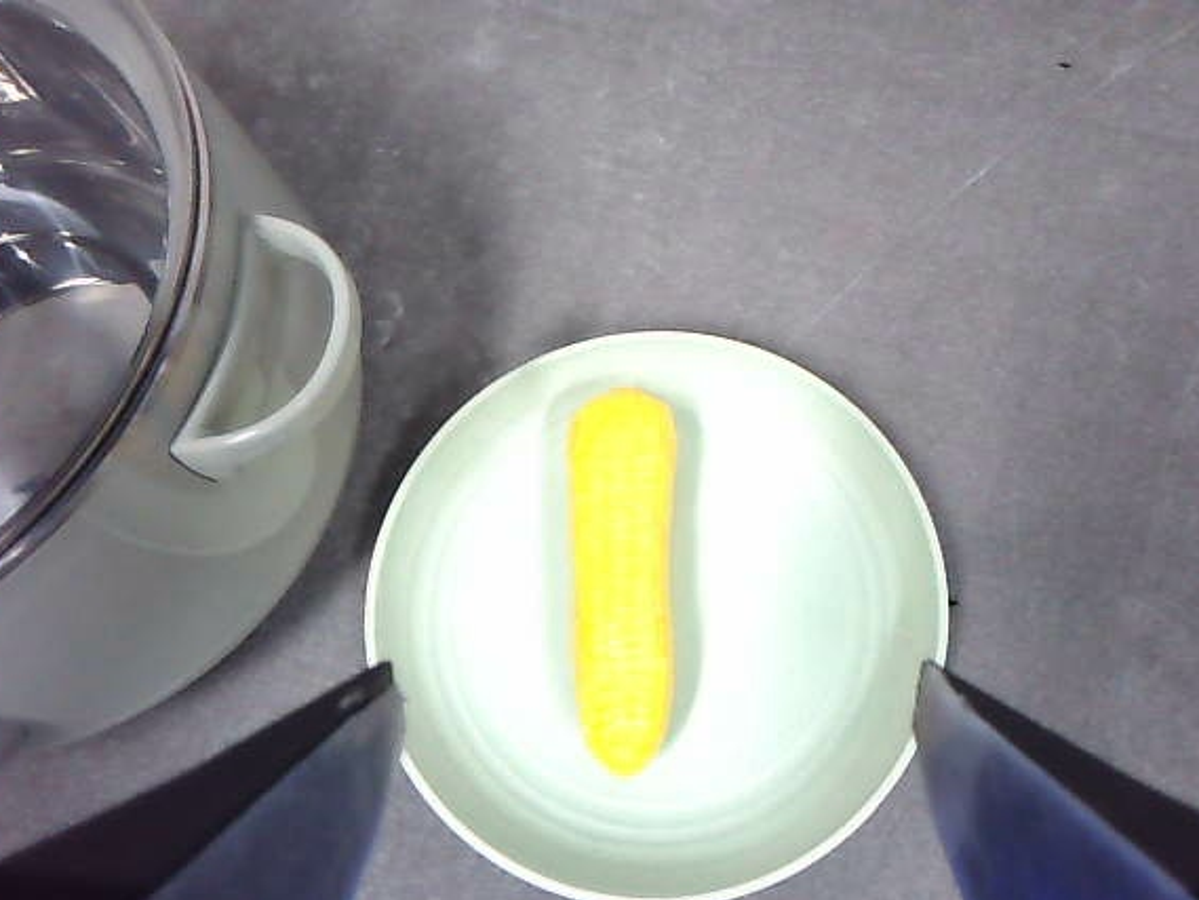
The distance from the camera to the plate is 35.3 centimetres.
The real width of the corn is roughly 3.4 centimetres.
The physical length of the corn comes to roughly 13.4 centimetres.
